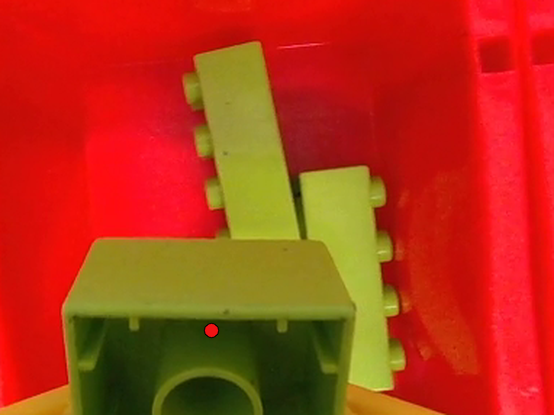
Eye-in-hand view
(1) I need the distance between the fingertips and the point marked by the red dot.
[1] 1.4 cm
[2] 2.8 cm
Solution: 2
